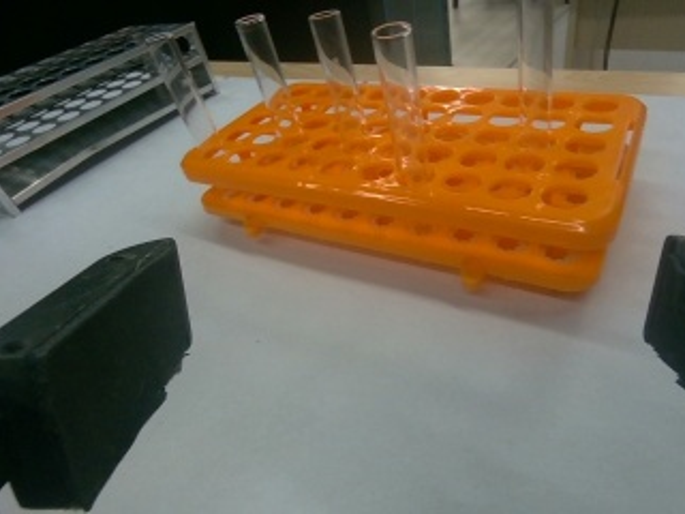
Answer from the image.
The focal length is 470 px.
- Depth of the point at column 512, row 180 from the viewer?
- ~20.2 centimetres
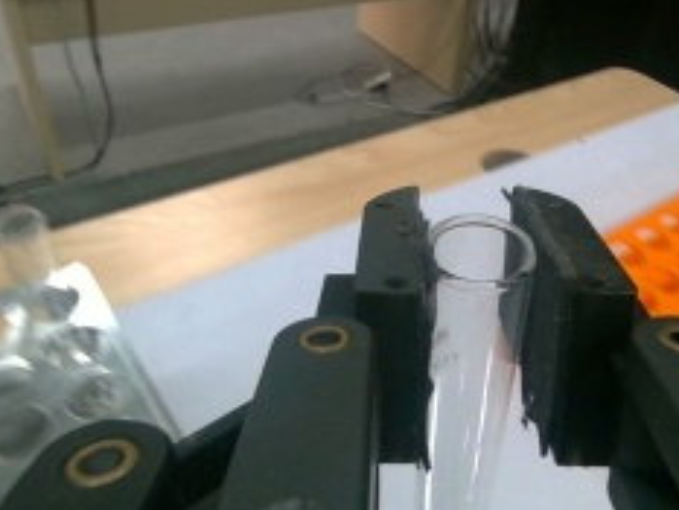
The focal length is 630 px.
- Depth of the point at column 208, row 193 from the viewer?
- ~44.1 centimetres
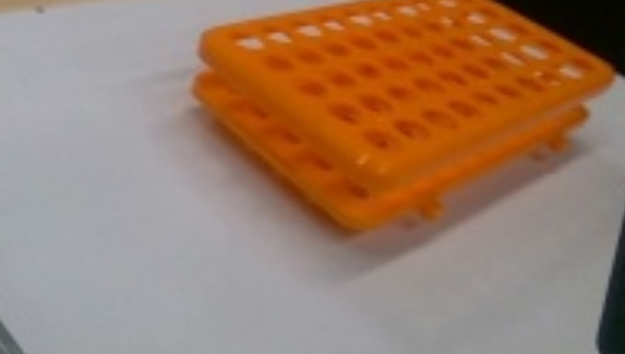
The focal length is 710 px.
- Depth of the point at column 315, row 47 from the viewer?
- ~37.5 centimetres
